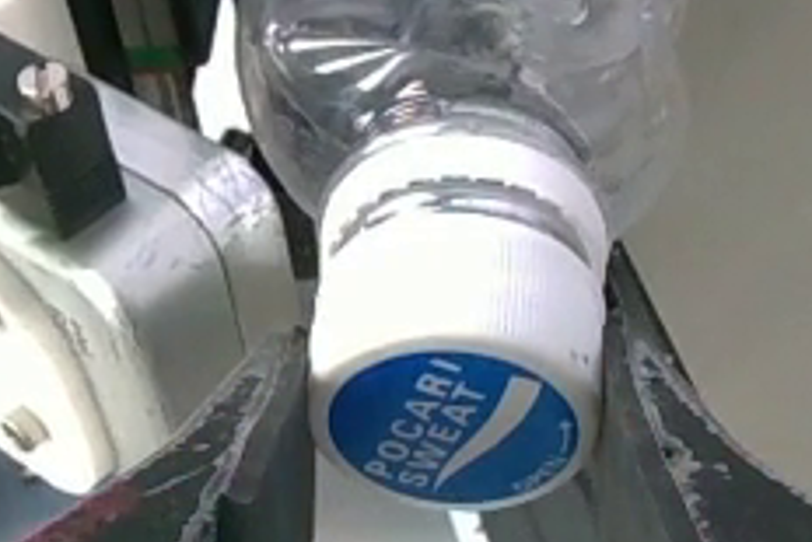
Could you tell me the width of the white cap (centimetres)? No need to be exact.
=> About 3 centimetres
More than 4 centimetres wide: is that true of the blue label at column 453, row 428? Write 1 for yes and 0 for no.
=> 0
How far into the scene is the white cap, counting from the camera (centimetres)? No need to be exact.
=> About 13 centimetres
